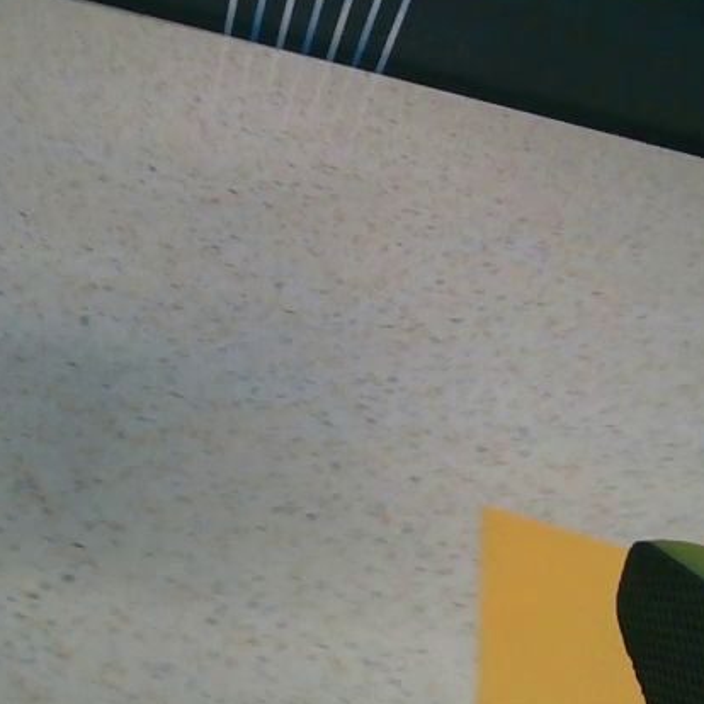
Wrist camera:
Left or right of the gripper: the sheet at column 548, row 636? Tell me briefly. Relative to the end effector, the sheet at column 548, row 636 falls on the right.
